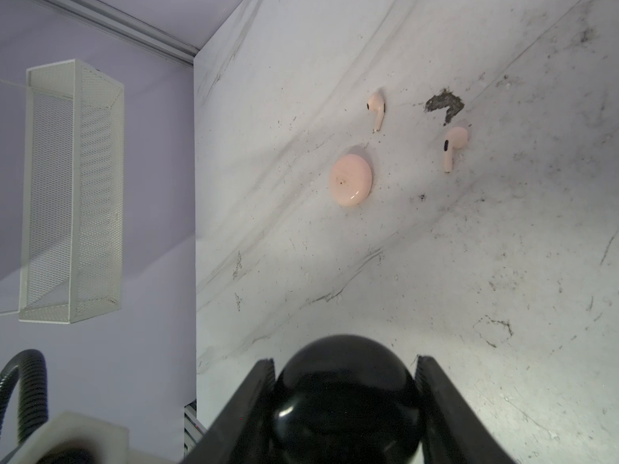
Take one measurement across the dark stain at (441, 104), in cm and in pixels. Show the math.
Real size ≈ 2.5 cm
Endpoints: (433, 96), (454, 116)
Size in the image = √((454 − 433)² + (116 − 96)²) = 29 px
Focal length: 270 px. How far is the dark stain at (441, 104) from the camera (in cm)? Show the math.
Distance from the camera = focal length × real size ÷ size in the image = 270 × 2.5 ÷ 29 = 23.3 cm
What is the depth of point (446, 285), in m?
0.217
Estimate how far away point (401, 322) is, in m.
0.243
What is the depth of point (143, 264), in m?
0.525
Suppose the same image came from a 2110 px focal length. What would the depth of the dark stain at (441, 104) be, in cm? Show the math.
Distance from the camera = focal length × real size ÷ size in the image = 2110 × 2.5 ÷ 29 = 181.9 cm
